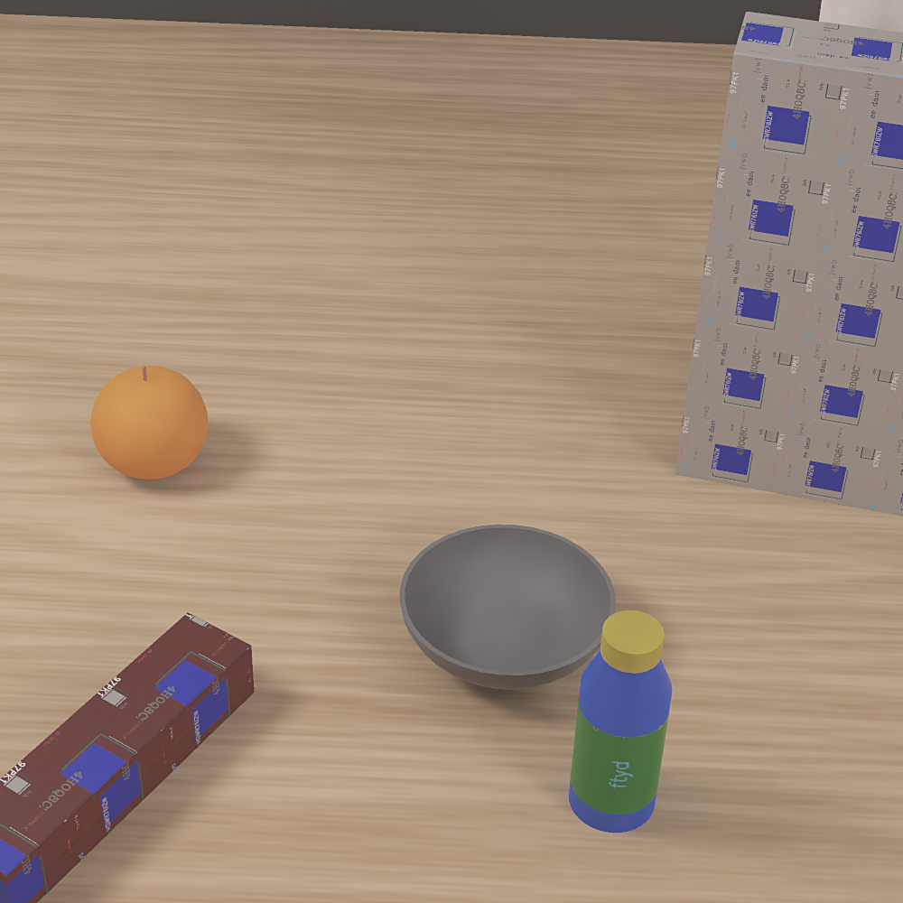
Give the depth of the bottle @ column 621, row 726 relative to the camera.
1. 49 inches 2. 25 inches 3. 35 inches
3
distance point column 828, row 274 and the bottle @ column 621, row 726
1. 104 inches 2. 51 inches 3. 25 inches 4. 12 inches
4
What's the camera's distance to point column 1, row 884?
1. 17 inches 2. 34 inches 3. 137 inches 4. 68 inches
2
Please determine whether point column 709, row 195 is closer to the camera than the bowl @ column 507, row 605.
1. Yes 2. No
2
